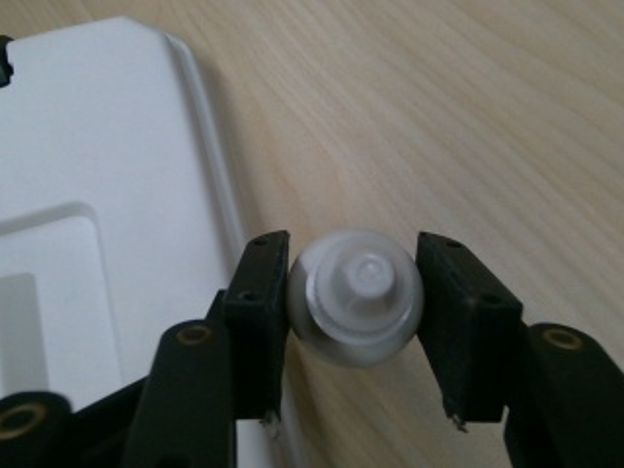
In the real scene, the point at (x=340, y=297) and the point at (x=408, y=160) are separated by 8.8 centimeters, point to point.
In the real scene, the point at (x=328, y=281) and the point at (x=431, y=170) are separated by 8.8 centimeters, point to point.
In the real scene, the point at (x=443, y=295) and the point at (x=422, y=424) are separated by 7.2 centimeters, point to point.
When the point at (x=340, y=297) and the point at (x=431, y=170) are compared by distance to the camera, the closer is the point at (x=340, y=297).
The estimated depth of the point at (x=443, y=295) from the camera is 8.3 centimeters.
